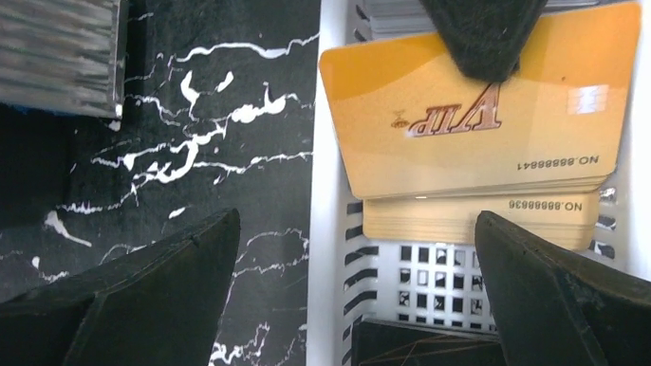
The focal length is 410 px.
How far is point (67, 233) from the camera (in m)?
0.220
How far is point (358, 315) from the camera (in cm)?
16.9
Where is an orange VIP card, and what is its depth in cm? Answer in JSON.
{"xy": [445, 134], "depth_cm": 12.8}
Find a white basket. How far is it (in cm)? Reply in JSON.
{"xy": [362, 268], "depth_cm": 17.2}
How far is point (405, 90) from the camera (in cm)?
12.2
